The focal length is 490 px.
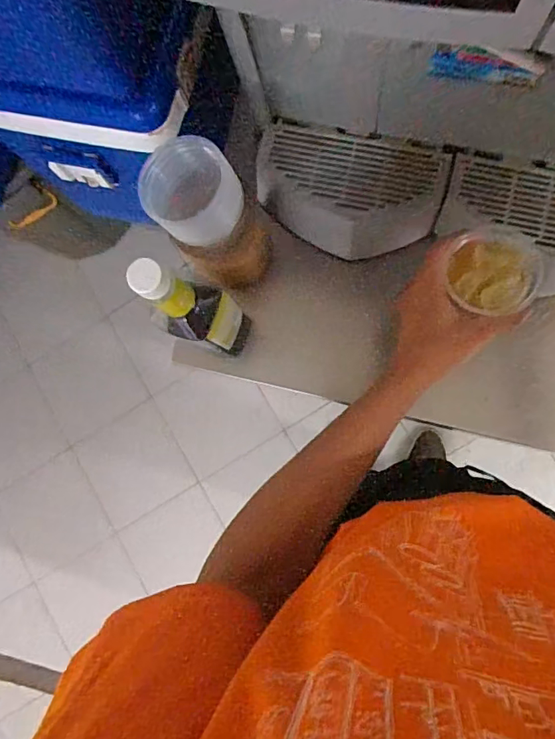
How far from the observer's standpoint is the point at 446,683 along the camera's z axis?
0.243 m

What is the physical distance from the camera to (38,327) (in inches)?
60.14

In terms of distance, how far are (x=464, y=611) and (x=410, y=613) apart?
0.038m

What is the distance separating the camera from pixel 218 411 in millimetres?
1542

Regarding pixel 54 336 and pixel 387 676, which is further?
pixel 54 336

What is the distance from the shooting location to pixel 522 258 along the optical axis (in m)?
0.459

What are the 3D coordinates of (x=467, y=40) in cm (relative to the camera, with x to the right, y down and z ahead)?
(19.6, -34.0, 50.7)

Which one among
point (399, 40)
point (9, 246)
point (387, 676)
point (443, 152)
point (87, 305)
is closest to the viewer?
point (387, 676)

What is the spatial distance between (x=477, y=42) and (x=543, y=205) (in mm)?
185

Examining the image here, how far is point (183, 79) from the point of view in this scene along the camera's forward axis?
611mm

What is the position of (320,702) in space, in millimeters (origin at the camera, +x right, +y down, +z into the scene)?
(19, 146, 216)

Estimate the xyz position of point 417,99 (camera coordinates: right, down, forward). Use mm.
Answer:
(157, -302, 550)

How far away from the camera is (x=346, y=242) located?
614 millimetres

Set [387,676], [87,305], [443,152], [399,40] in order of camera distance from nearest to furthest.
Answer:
[387,676] < [399,40] < [443,152] < [87,305]

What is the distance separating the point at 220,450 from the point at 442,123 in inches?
45.71

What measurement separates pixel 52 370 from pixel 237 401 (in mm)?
588

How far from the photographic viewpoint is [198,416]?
5.016ft

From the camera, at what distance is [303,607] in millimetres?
301

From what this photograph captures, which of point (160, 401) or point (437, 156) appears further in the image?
point (160, 401)

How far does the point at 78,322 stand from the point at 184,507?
25.90 inches

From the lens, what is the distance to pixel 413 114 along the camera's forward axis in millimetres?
561

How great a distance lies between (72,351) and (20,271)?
0.272 metres

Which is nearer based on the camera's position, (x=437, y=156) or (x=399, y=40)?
(x=399, y=40)
